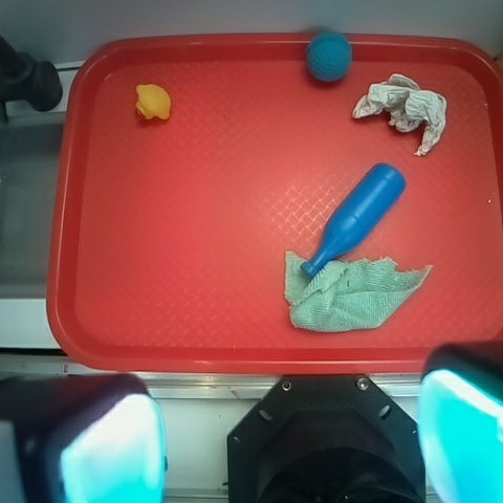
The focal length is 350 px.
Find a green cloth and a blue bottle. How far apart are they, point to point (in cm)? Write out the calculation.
Green cloth: at (348, 292), depth ~ 29.8 cm
Blue bottle: at (359, 216), depth ~ 29.5 cm
Offset in the image plane ~ 6.6 cm
Depth offset = 29.8 - 29.5 = 0.3 cm
Distance = sqrt(offset in the image plane**2 + depth offset**2) = sqrt(6.6**2 + 0.3**2) = 6.6 cm
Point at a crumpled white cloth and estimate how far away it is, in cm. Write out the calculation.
Pixel: (406, 104)
Opposite edges: (369, 89), (442, 132)
Size in pixels = sqrt((442 - 369)**2 + (132 - 89)**2) = 85 px
True size ~ 8.1 cm
Depth = focal length * true size / size in pixels = 350 * 8.1 / 85 = 33.4 cm
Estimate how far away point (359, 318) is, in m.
0.297
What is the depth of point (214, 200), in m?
0.322
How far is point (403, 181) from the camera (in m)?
0.303
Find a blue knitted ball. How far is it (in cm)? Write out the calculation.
Pixel: (328, 56)
Opposite edges: (325, 82), (332, 32)
Size in pixels = sqrt((332 - 325)**2 + (82 - 32)**2) = 50 px
True size ~ 4.7 cm
Depth = focal length * true size / size in pixels = 350 * 4.7 / 50 = 32.9 cm
